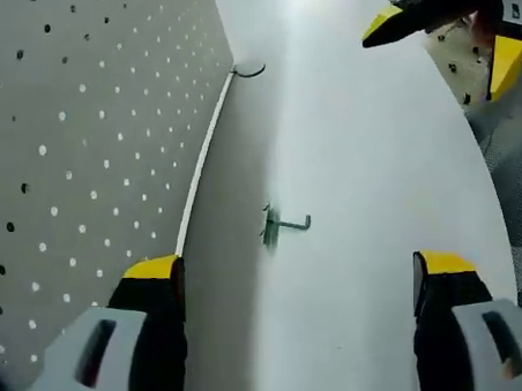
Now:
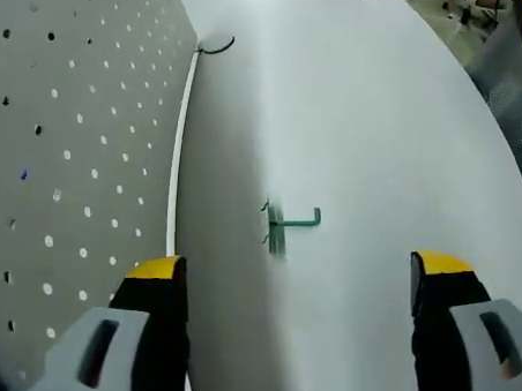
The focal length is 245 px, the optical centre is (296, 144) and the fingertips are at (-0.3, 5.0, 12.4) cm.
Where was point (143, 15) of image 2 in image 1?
[174, 29]
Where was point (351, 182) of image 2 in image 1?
[342, 198]
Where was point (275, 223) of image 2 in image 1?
[272, 221]
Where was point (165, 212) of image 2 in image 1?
[180, 219]
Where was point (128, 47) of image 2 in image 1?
[156, 57]
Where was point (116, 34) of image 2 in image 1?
[146, 43]
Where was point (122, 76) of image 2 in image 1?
[147, 83]
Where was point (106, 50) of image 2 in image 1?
[135, 56]
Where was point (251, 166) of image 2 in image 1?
[261, 176]
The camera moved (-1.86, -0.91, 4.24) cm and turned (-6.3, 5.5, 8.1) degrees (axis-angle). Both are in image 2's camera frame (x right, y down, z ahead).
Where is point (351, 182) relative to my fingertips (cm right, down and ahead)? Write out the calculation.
Match in image 1: (342, 198)
Lens distortion: small
Without the rotation = (342, 198) rotated by (6.3, -5.5, -8.1) degrees = (323, 165)
Parallax in x = 323 - 351 = -28 px
Pixels from centre = 323 - 296 = 27 px
Depth = (focal length * move right - pixels from centre * move ahead) / parallax = (245 * (-1.86) - 27 * 4.24) / (-28) = (-455.7 - 114.48) / (-28) = -570.18 / (-28) = 20.4 cm
Right of the camera ~ 4.7 cm
Down from the camera ~ 3.3 cm
Offset = (right, down, depth) - fingertips = (4.7, 3.3, 20.4) - (-0.3, 5.0, 12.4) = (5.0, -1.7, 8.0) cm
Would the fingertips close on that exact spot? no
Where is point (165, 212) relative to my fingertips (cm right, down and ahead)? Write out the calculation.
Match in image 1: (180, 219)
Lens distortion: too large to triangulate
Depth ~ 19.3 cm
Right of the camera ~ -11.8 cm
Down from the camera ~ 6.2 cm
Offset = (right, down, depth) - fingertips = (-11.8, 6.2, 19.3) - (-0.3, 5.0, 12.4) = (-11.5, 1.2, 6.9) cm
Would the fingertips close on that exact spot? no
